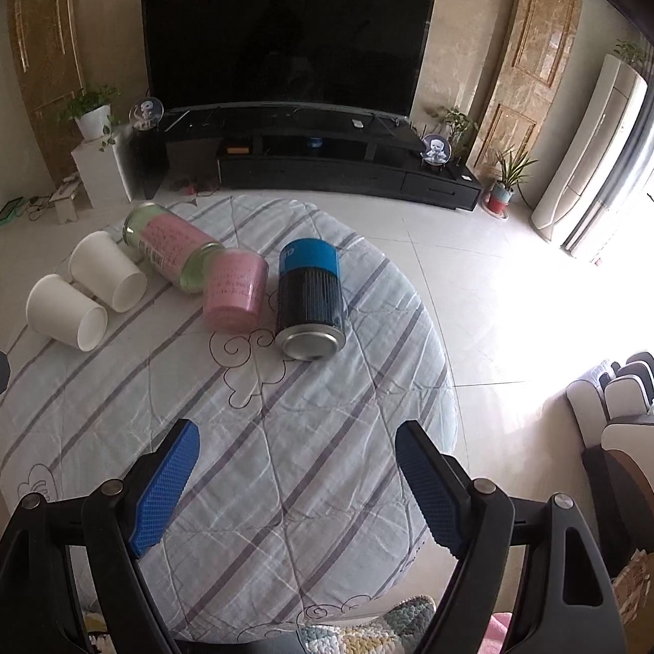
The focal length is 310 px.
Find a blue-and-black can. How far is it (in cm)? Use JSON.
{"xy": [310, 299], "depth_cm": 27.1}
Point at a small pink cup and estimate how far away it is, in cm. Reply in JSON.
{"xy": [236, 289], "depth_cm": 27.9}
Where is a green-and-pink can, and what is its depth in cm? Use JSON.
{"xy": [172, 247], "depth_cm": 29.3}
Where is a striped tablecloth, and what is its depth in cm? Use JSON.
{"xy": [276, 427], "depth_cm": 27.1}
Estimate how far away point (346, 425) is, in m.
0.274
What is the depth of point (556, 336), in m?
1.249
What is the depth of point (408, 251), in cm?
142.5
